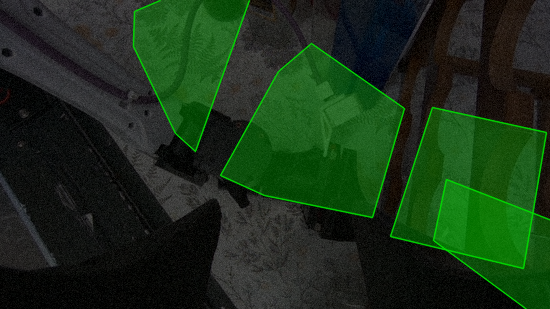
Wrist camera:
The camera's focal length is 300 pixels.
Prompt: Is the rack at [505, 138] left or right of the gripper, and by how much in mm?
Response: right by 124

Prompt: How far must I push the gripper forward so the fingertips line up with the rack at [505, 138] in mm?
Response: 40

